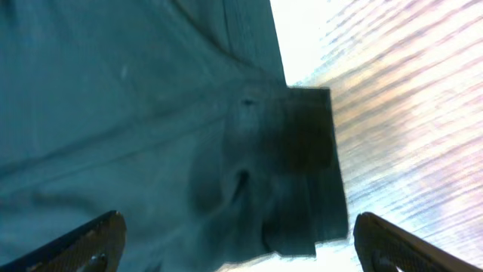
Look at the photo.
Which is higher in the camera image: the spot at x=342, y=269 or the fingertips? the fingertips
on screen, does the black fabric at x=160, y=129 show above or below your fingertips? above
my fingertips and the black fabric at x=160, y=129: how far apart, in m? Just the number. 0.105
